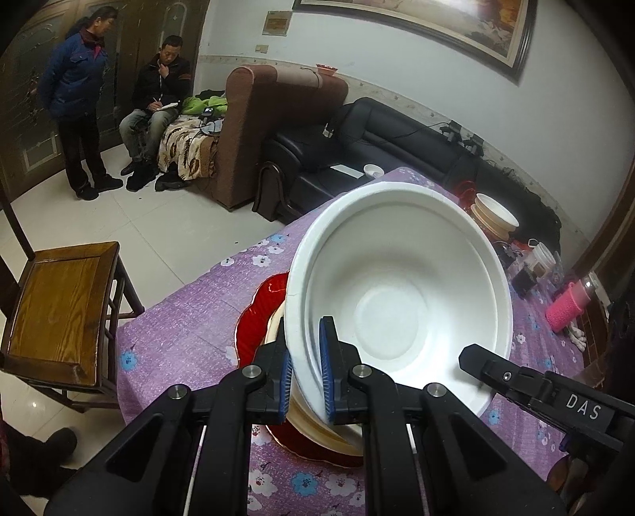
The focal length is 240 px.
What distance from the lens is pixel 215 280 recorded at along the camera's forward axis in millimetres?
251

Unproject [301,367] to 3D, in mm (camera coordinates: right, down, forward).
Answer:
(-2, 42, 91)

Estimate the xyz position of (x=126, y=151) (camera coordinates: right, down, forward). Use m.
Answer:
(-1.824, -1.111, 1.811)

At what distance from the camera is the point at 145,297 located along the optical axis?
0.964m

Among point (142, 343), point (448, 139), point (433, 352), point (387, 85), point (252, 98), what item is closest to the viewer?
point (433, 352)

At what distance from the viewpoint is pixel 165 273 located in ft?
3.548

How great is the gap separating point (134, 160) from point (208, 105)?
77.1 centimetres

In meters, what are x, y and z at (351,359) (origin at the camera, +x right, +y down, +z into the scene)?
(0.018, 0.038, 0.087)

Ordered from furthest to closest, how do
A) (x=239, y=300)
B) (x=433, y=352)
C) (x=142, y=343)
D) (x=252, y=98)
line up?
1. (x=252, y=98)
2. (x=239, y=300)
3. (x=142, y=343)
4. (x=433, y=352)

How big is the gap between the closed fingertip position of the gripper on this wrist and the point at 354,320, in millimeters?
36

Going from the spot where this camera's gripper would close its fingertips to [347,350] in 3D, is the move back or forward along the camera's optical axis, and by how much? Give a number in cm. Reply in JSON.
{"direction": "back", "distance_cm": 3.9}

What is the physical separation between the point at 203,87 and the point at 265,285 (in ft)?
10.777

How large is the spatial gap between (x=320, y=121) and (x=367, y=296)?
5.533 ft

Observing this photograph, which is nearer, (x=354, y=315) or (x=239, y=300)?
(x=354, y=315)

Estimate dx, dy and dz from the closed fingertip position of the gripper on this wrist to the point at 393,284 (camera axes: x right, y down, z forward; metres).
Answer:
(0.060, -0.018, 0.029)

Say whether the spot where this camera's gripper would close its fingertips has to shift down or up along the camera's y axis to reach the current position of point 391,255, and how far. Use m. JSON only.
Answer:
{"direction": "up", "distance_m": 0.038}

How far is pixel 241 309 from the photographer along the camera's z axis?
23.3 cm

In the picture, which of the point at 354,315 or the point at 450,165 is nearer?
the point at 354,315

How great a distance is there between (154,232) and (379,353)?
1.448 metres

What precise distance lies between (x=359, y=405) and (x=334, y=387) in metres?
0.011

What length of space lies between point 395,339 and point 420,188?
97 millimetres

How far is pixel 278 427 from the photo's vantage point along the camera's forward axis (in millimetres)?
135

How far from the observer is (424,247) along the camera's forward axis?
15.2cm

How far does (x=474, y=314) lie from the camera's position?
13.6cm

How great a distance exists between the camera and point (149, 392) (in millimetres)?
152

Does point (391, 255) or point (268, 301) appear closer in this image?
point (391, 255)

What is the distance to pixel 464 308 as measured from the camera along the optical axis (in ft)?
0.468
